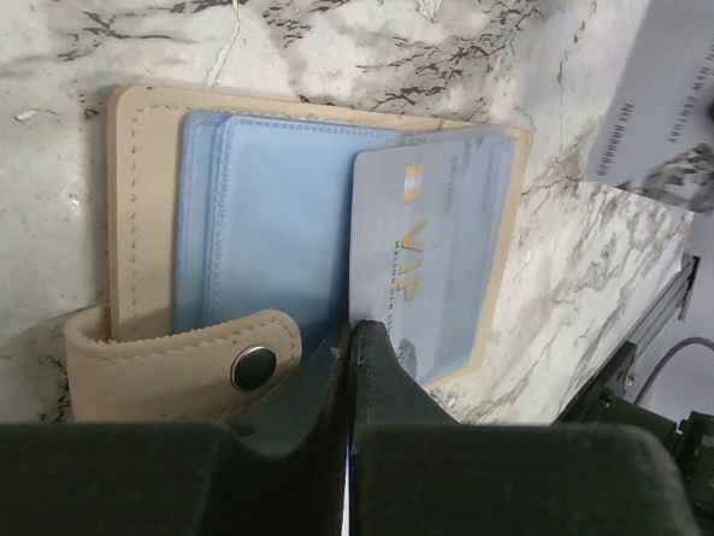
Which is farther out, the point at (397, 49) or the point at (452, 336)?
point at (452, 336)

what is distance of the point at (55, 87) to the camera
In millimeters, please. Digits only.
88

Who is nearer to the camera, the point at (267, 107) or the point at (251, 467)?
point at (251, 467)

What is the distance between the camera and the point at (155, 143) in millimeters? Digits only.
100

